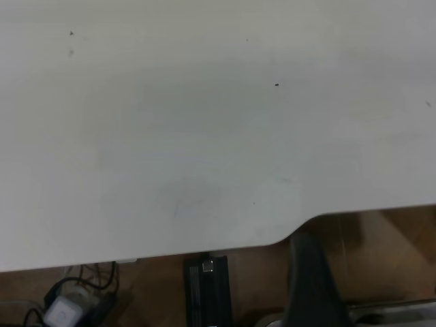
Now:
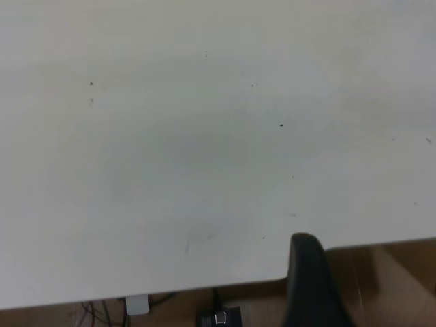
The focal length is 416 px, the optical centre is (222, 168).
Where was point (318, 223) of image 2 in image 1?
[312, 189]
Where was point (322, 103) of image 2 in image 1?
[321, 59]
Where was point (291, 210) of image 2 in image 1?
[285, 175]
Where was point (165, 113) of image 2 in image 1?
[151, 67]
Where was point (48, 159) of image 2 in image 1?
[25, 116]
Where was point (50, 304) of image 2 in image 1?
[34, 269]
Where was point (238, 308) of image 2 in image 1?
[224, 257]
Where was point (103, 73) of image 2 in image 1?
[82, 20]
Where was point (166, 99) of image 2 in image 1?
[153, 51]
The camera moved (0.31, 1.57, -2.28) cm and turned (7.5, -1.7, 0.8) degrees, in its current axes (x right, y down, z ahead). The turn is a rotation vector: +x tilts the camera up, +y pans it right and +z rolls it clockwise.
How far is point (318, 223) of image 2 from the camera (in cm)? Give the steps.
Match in image 1: (312, 189)
Lens distortion: small
Without the rotation = (312, 189) rotated by (-7.5, 1.7, -0.8) degrees = (327, 243)
Disparity in y = 243 - 223 = 20 px
Pixels from centre = 243 - 168 = 75 px
Depth = (focal length × move down - pixels from centre × move ahead) / disparity = (416 × 1.57 - 75 × (-2.28)) / 20 = (653.12 - (-171)) / 20 = 824.12 / 20 = 41.2 cm
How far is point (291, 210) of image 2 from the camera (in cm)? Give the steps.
Match in image 1: (285, 175)
Lens distortion: small
Without the rotation = (285, 175) rotated by (-7.5, 1.7, -0.8) degrees = (299, 229)
Disparity in y = 229 - 210 = 19 px
Pixels from centre = 229 - 168 = 61 px
Depth = (focal length × move down - pixels from centre × move ahead) / disparity = (416 × 1.57 - 61 × (-2.28)) / 19 = (653.12 - (-139.08)) / 19 = 792.2 / 19 = 41.7 cm
